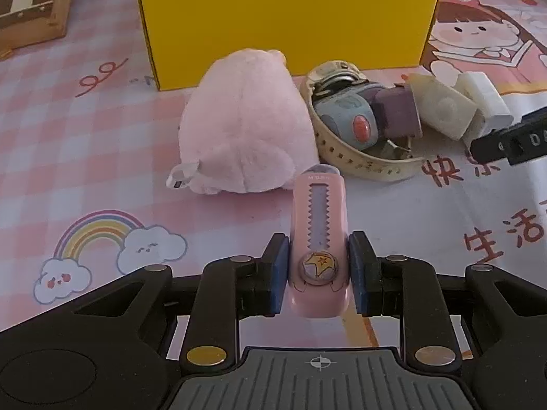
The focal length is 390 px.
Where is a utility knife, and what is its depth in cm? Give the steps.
Pixel: (319, 247)
Edges: (291, 242), (346, 241)
Span in pixels = √((346 - 291)² + (242 - 241)²) = 55 px
Physical span ≈ 1.9 cm
Distance from the camera = focal length · physical span / span in pixels = 390 · 1.9 / 55 = 13.5 cm
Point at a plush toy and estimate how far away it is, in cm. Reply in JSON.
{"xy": [243, 126], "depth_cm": 19.6}
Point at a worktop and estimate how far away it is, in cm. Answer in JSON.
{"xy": [33, 126], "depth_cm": 26.9}
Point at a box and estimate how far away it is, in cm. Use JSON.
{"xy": [289, 6], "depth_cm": 28.2}
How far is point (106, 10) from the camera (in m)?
0.406
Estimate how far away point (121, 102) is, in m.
0.296
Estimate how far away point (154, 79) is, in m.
0.319
